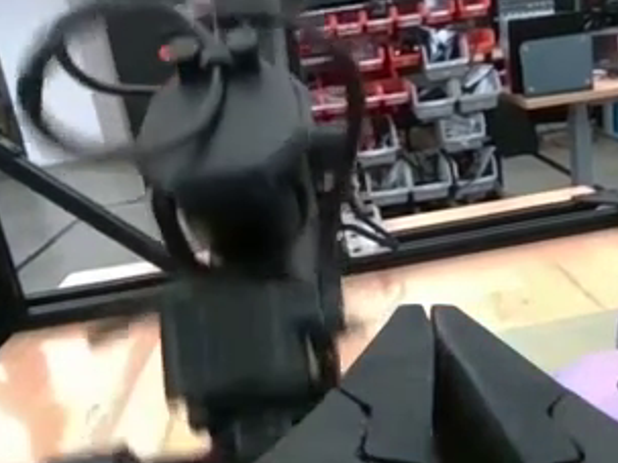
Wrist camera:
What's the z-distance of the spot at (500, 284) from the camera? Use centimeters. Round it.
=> 65 centimeters
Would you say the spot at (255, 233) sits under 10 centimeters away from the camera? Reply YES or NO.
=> NO
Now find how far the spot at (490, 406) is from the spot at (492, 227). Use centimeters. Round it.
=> 72 centimeters
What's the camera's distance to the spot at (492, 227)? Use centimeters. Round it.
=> 77 centimeters
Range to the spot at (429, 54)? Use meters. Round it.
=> 2.18 meters
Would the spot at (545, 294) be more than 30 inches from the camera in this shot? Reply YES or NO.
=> NO
